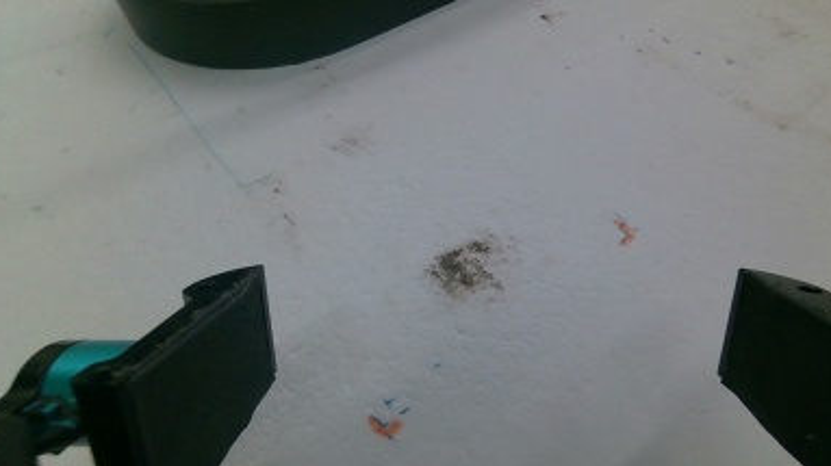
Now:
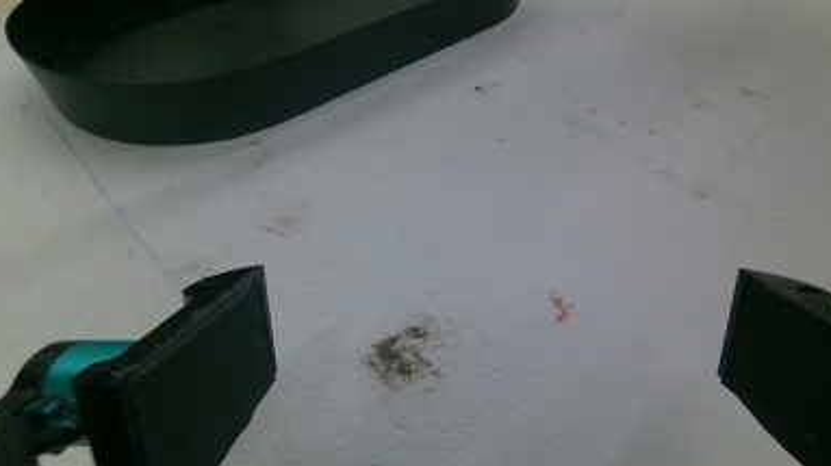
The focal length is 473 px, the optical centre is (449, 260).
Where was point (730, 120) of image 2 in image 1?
[820, 50]
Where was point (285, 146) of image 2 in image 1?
[349, 70]
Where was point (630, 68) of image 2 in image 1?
out of view
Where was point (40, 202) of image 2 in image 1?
[125, 119]
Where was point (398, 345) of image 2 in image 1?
[460, 258]
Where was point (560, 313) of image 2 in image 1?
[625, 236]
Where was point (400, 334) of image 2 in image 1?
[463, 248]
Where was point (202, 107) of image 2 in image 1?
[272, 28]
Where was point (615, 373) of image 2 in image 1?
[679, 295]
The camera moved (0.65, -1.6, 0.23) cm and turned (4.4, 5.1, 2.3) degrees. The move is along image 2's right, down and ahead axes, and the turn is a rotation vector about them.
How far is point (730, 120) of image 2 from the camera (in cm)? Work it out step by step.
In image 1: (820, 50)
Lens distortion: small
With the camera's turn undone = (820, 50) rotated by (-4.4, -5.1, -2.3) degrees = (740, 91)
Parallax in y = 91 - 120 = -29 px
Pixels from centre = 91 - 260 = -169 px
Depth = (focal length · move down - pixels from centre · move ahead) / parallax = (473 · (-1.6) - (-169) · 0.23) / (-29) = (-756.8 - (-38.87)) / (-29) = -717.93 / (-29) = 24.8 cm
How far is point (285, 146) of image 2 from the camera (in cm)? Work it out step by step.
In image 1: (349, 70)
Lens distortion: small
With the camera's turn undone = (349, 70) rotated by (-4.4, -5.1, -2.3) degrees = (301, 112)
Parallax in y = 112 - 146 = -34 px
Pixels from centre = 112 - 260 = -148 px
Depth = (focal length · move down - pixels from centre · move ahead) / parallax = (473 · (-1.6) - (-148) · 0.23) / (-34) = (-756.8 - (-34.04)) / (-34) = -722.76 / (-34) = 21.3 cm
